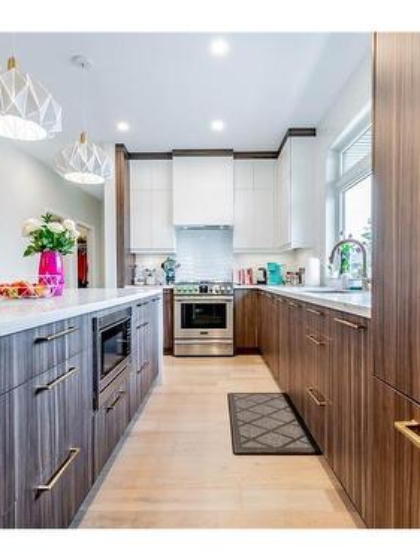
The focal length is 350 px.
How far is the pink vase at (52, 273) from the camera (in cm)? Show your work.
Edge pixels: (52, 250), (52, 295)
Actual size ≈ 26.5 cm
Size in the image = 295 - 250 = 45 px
Depth = focal length × actual size / size in the image = 350 × 26.5 / 45 = 206.1 cm
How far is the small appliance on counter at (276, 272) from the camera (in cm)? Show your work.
Edge pixels: (275, 262), (275, 285)
Actual size ≈ 31.9 cm
Size in the image = 285 - 262 = 23 px
Depth = focal length × actual size / size in the image = 350 × 31.9 / 23 = 485.4 cm
